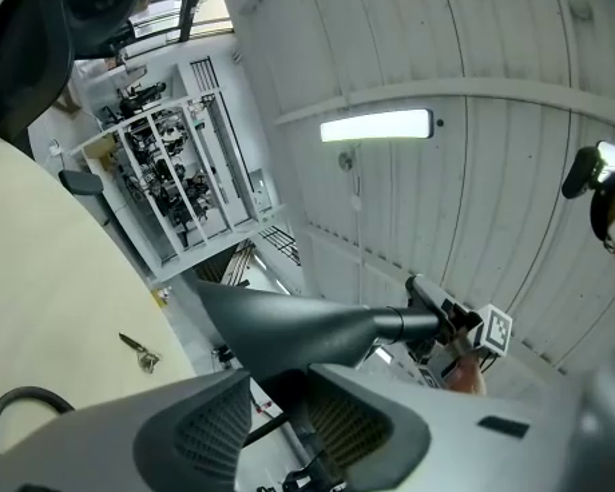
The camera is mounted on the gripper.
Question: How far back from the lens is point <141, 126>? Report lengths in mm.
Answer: about 2020 mm

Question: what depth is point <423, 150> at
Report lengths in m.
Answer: about 1.66 m

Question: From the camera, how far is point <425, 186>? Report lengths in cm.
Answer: about 182 cm

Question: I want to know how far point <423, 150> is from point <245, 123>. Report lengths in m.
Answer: about 7.70 m

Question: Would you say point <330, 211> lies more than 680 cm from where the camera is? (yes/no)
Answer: no

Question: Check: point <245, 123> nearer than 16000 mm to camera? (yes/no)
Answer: yes

